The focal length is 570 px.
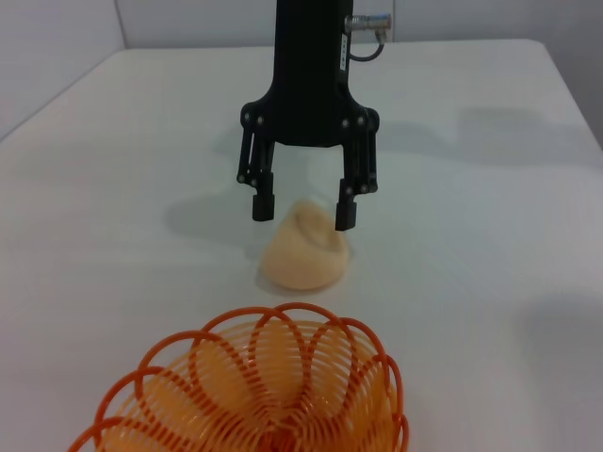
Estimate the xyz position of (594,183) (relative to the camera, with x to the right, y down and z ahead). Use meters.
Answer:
(0.239, -0.036, 0.463)

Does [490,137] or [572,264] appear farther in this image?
[490,137]

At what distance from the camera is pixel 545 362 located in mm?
320

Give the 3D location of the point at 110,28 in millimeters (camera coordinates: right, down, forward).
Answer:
(-251, -273, 788)

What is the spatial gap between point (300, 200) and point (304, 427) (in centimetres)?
22.9

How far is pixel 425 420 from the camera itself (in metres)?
0.295

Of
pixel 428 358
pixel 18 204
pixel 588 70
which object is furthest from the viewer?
pixel 588 70

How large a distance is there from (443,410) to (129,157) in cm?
38.7

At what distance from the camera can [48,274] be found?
1.362 feet

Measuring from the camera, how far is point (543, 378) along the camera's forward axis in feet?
1.022

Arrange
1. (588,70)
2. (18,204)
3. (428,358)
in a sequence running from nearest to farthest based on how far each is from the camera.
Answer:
(428,358) < (18,204) < (588,70)

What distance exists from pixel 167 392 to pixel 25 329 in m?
0.149

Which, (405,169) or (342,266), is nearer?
(342,266)

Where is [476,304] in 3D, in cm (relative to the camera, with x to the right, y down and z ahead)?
(11.3, 4.8, 36.1)

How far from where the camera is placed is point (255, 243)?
42.9cm

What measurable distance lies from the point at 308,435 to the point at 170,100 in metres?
0.488

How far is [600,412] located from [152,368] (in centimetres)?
22.3

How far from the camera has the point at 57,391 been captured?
0.327 meters

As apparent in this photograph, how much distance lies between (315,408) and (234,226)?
195 mm

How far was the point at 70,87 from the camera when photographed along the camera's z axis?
71.9 cm

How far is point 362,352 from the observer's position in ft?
0.945

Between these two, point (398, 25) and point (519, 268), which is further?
point (398, 25)

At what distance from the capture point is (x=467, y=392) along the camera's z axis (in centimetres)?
30.7
